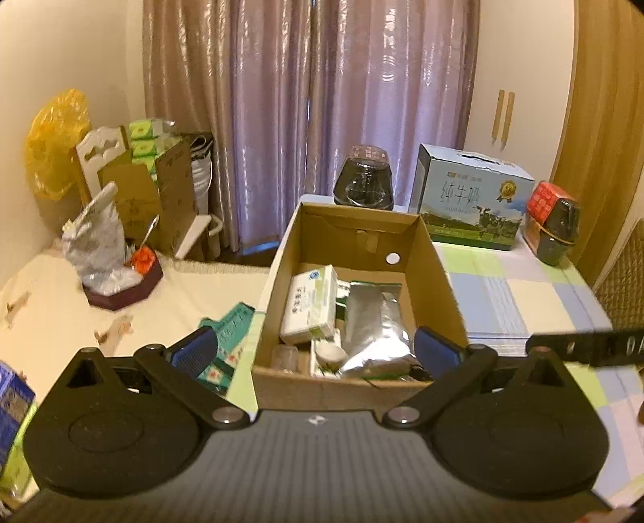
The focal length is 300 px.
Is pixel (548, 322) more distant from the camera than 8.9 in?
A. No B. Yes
B.

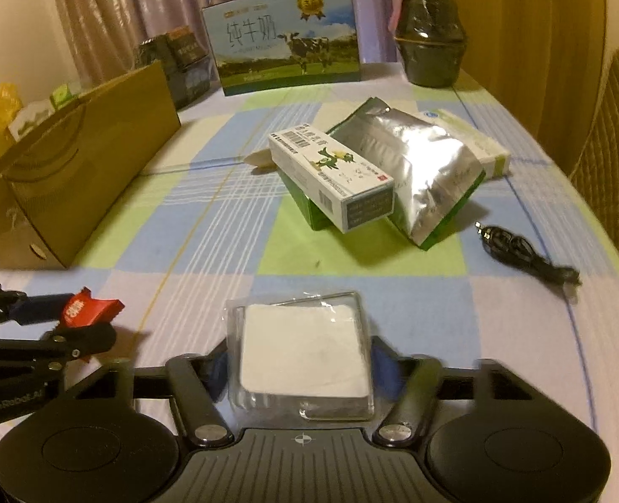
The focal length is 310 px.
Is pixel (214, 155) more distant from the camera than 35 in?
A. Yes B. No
B.

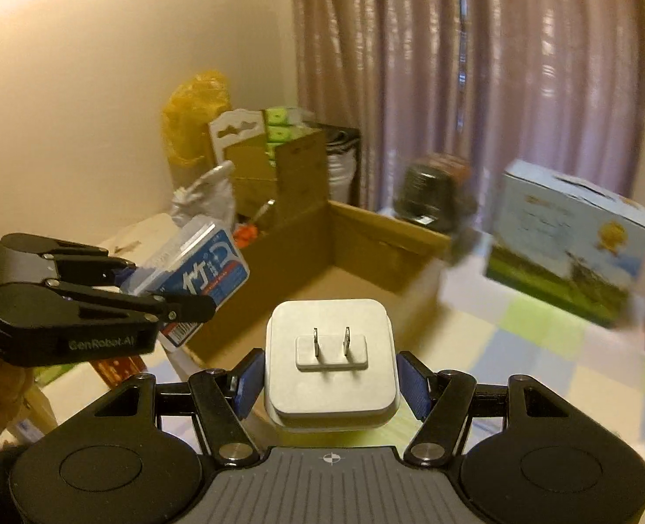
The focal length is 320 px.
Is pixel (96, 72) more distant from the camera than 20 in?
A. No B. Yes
B.

